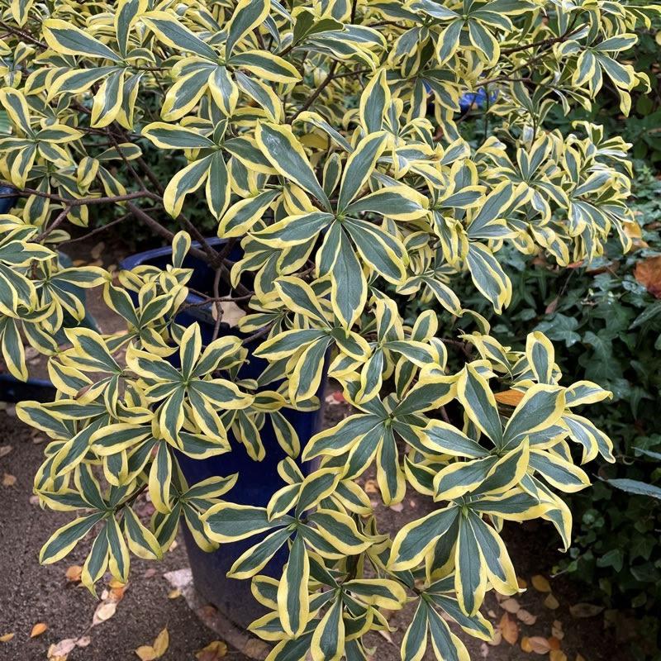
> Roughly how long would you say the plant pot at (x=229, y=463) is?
420mm
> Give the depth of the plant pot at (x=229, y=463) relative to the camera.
1003mm
